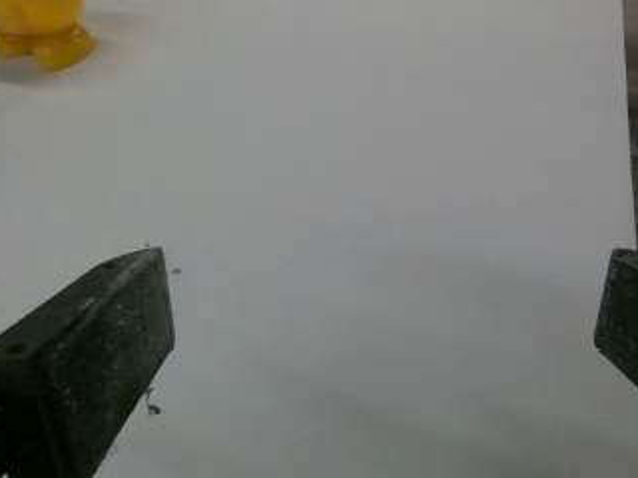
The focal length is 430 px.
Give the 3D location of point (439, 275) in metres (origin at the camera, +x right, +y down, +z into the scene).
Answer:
(0.042, 0.013, 0.149)

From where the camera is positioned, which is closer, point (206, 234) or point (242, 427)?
point (242, 427)

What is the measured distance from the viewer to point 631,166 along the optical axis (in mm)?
170

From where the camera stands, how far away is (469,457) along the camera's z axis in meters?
0.110

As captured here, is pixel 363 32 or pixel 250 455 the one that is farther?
pixel 363 32

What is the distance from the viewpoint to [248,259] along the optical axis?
168 millimetres

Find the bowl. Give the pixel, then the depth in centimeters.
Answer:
(24,24), 29.7 centimeters

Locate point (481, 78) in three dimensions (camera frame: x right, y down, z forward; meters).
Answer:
(0.089, -0.088, 0.230)

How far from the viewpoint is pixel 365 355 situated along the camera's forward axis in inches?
5.25

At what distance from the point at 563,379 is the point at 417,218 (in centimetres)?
7.6

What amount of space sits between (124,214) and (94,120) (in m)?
0.098

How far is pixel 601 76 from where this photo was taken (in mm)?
215

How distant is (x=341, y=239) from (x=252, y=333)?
49 millimetres

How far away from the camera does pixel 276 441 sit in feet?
0.396

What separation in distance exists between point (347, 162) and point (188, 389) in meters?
0.116

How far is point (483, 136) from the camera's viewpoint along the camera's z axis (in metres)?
0.197

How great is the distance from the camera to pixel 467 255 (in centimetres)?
15.2

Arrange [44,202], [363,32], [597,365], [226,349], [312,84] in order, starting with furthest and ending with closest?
[363,32] → [312,84] → [44,202] → [226,349] → [597,365]
